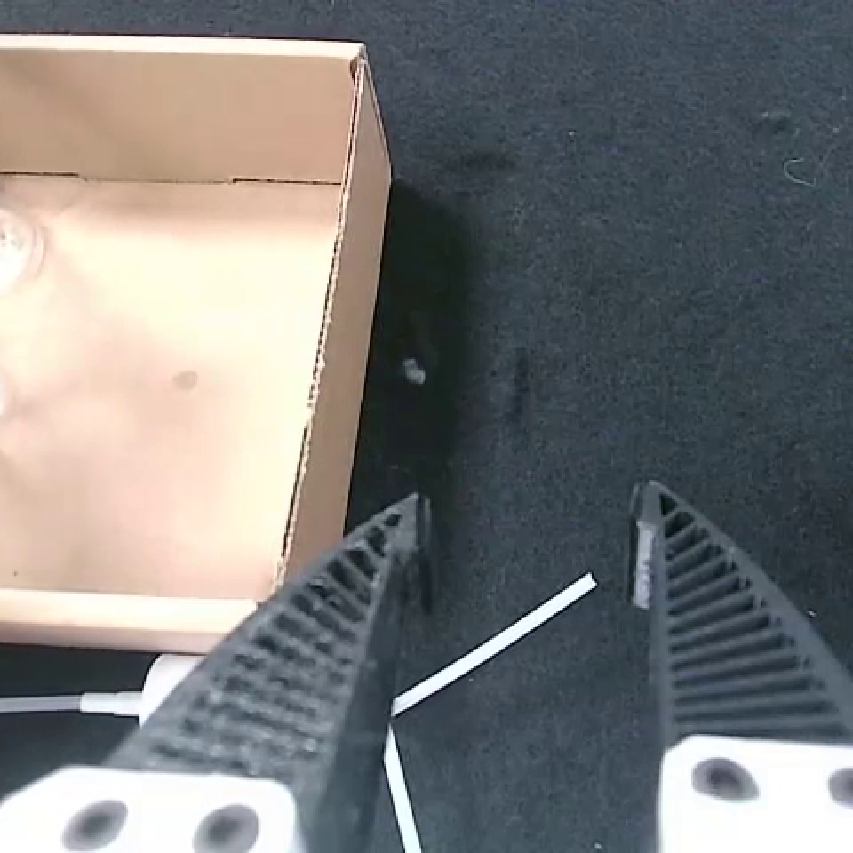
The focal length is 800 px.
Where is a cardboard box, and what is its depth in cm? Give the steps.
Pixel: (162, 470)
Edge pixels: (166, 39), (166, 649)
Span in pixels = 649 - 39 = 610 px
True span ≈ 15.1 cm
Distance = focal length · true span / span in pixels = 800 · 15.1 / 610 = 19.8 cm
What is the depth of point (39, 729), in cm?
19.6
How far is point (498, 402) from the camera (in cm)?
22.2
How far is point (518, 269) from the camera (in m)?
0.238
